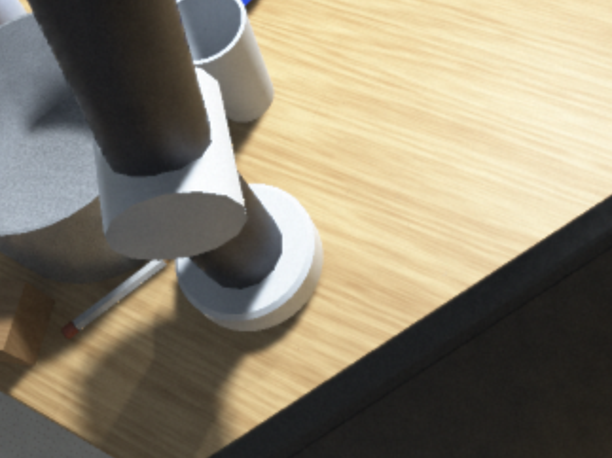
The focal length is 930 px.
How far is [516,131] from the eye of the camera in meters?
0.731

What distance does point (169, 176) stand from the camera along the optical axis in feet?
1.746

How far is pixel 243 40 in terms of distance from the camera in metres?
0.708

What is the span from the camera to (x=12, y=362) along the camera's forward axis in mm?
769

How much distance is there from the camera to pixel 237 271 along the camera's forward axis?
0.673 meters

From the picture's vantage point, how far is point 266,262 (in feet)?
2.247
